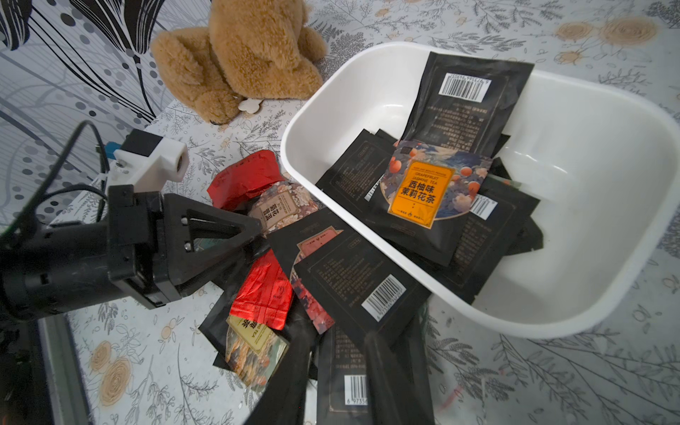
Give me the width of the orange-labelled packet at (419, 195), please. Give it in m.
Probably around 0.035m.
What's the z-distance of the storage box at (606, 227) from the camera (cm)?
I'd say 14.7cm.
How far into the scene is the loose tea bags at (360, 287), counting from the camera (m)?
Roughly 0.182m.
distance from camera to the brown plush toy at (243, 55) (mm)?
Roughly 302mm from the viewpoint.
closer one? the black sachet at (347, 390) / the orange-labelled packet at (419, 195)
The black sachet sits closer.
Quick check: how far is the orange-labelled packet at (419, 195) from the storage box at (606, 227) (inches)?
Around 4.4in.
